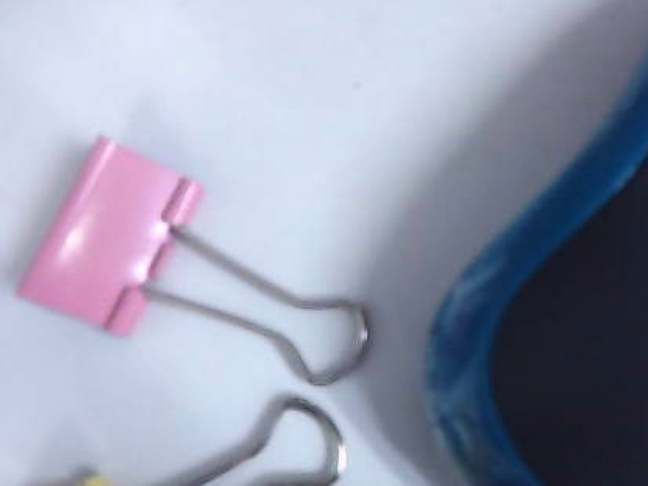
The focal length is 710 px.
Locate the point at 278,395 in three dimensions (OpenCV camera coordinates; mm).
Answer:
(-7, 23, 109)

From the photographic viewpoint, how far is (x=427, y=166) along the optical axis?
4.36 inches

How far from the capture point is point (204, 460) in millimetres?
109

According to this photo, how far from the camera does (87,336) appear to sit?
0.112m

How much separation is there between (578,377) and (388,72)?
0.059 m

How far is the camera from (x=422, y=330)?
108 mm

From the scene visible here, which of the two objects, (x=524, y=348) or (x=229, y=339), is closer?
(x=524, y=348)

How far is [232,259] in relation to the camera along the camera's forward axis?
11.1 cm

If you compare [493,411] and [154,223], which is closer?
[493,411]

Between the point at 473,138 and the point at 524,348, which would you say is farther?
the point at 473,138

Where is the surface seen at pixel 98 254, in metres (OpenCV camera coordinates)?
(-0.032, 0.002, 0.106)

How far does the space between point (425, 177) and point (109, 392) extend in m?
0.058

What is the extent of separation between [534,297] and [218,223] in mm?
53

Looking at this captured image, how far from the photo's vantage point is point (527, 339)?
79 millimetres

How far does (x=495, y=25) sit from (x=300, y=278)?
0.050m

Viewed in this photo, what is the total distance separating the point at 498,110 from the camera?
11.1 cm

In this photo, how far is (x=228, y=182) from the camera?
113 millimetres

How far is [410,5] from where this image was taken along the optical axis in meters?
0.114

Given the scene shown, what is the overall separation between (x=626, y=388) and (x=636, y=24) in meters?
0.065

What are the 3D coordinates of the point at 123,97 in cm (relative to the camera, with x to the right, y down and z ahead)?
(-3.1, -2.2, 11.6)
